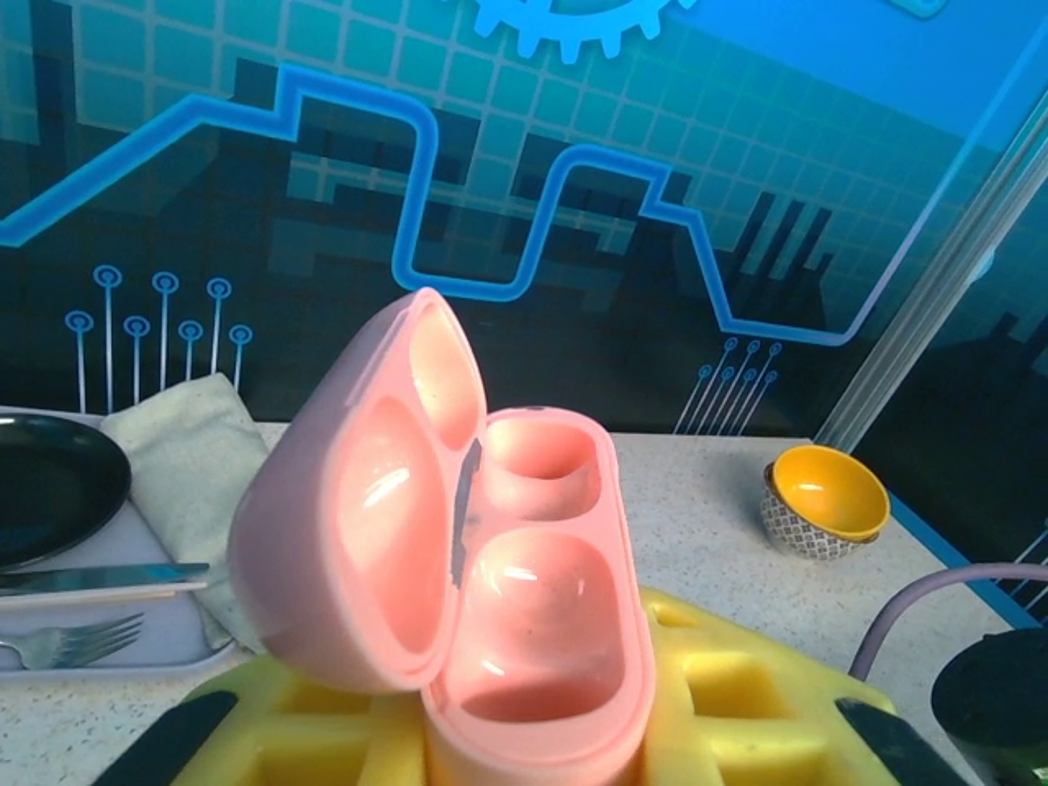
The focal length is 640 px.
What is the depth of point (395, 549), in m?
0.06
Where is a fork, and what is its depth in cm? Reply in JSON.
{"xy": [49, 647], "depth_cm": 34.3}
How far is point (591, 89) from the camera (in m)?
0.51
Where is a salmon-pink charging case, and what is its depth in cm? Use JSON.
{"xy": [428, 544], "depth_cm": 6.7}
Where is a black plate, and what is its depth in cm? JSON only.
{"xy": [63, 470], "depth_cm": 43.7}
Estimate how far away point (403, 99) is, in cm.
46.6
